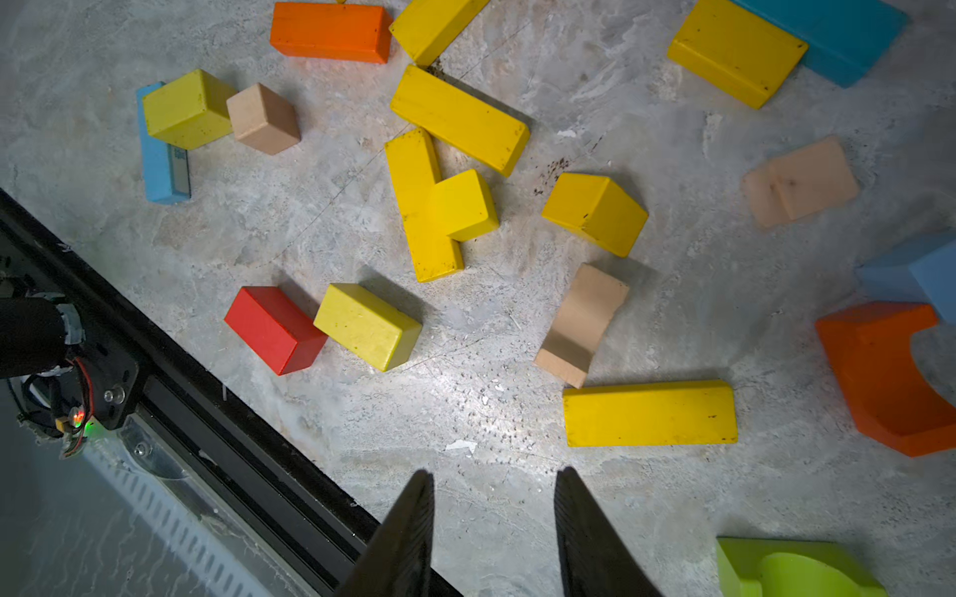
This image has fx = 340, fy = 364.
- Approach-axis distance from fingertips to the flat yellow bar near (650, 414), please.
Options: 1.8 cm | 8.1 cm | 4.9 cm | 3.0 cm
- 8.1 cm
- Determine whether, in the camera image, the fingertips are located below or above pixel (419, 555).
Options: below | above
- above
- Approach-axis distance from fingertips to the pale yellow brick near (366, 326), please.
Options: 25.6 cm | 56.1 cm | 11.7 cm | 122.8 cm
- 11.7 cm
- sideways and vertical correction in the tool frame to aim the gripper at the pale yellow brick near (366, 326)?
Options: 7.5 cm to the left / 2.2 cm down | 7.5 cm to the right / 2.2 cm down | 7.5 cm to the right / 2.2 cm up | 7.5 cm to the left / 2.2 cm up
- 7.5 cm to the left / 2.2 cm down
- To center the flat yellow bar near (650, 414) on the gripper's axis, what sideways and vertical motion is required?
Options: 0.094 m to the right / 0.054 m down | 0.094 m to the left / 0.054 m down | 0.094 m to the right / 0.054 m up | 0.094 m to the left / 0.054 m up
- 0.094 m to the right / 0.054 m down
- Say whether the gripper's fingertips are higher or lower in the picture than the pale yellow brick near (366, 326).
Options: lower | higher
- lower
